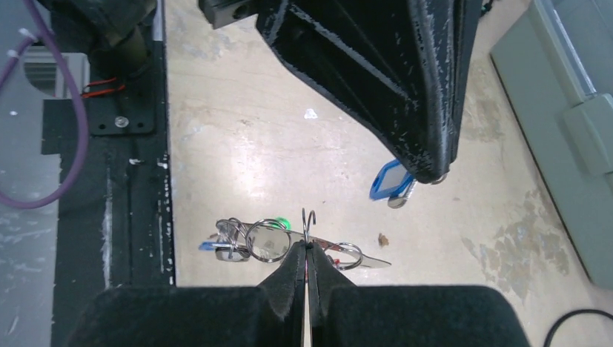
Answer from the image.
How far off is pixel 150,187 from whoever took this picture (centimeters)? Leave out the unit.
36.6

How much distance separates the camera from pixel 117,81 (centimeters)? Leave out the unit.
38.6

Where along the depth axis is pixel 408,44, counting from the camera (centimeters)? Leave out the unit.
9.1

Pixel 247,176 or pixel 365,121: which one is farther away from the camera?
pixel 247,176

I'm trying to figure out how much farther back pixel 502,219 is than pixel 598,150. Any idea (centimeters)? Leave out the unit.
6.9

